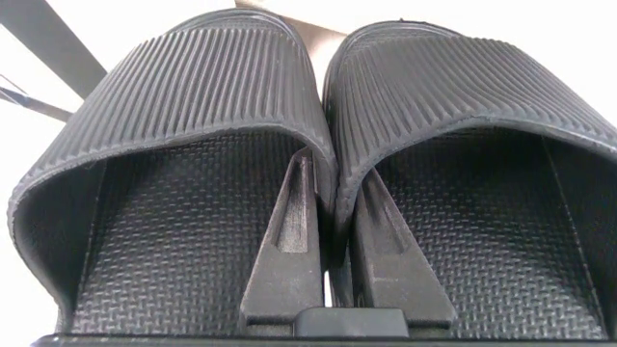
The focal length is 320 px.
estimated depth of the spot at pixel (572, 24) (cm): 44.5
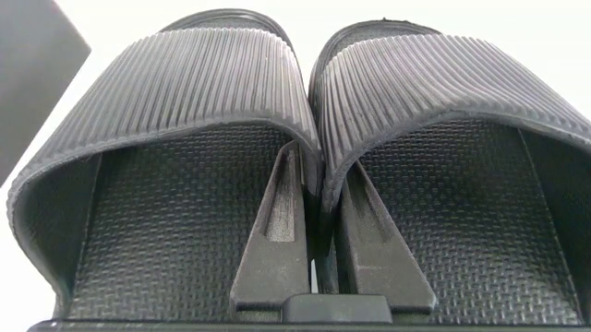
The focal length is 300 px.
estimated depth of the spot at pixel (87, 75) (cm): 27.1
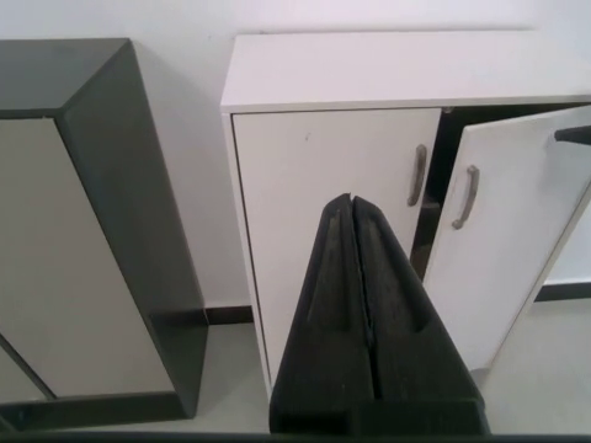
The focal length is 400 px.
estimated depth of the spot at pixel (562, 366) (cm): 99.7
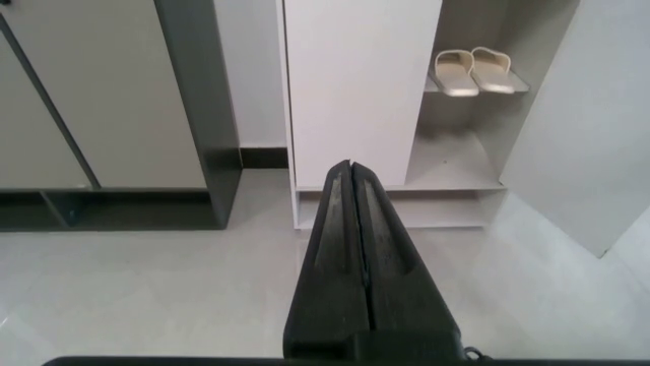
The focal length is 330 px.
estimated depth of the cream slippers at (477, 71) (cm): 67.4
